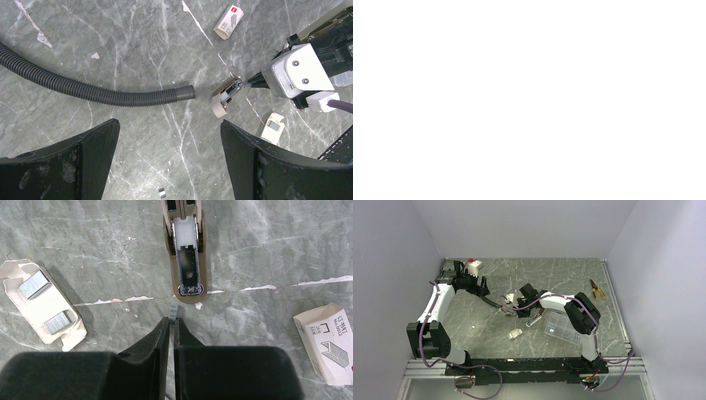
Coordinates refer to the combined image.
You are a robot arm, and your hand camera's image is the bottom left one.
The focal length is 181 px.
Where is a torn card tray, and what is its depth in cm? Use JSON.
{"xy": [42, 304], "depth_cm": 15.8}
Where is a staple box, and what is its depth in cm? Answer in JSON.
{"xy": [329, 343], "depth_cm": 12.6}
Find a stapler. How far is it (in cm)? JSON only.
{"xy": [188, 270], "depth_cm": 13.0}
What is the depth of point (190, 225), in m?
0.12
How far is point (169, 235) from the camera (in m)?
0.12
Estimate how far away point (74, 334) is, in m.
0.16
